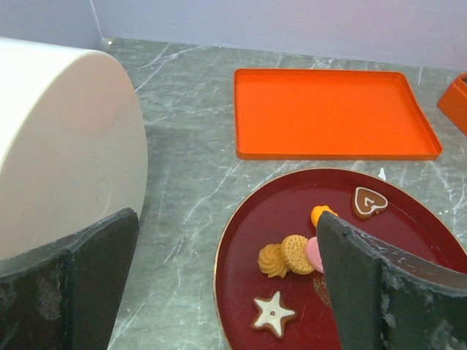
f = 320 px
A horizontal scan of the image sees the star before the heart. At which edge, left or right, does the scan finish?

right

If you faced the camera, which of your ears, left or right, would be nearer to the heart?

left

